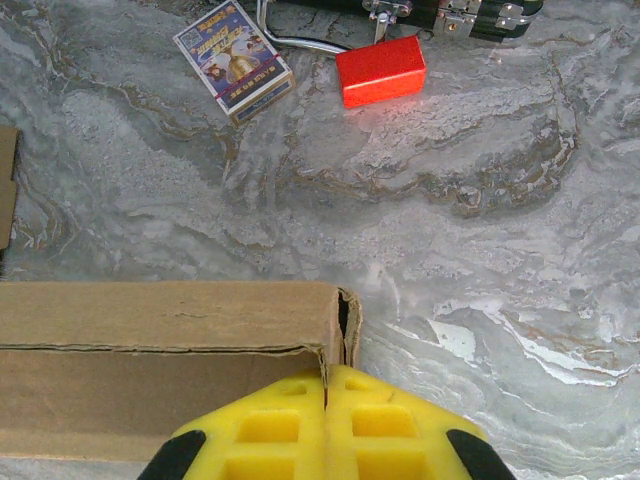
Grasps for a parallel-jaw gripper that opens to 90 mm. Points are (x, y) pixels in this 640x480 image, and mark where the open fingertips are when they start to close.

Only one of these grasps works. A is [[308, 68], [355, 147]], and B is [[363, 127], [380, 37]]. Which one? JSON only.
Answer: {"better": "B", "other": "slips"}

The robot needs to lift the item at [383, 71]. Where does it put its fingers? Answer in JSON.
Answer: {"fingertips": [[357, 42], [407, 119]]}

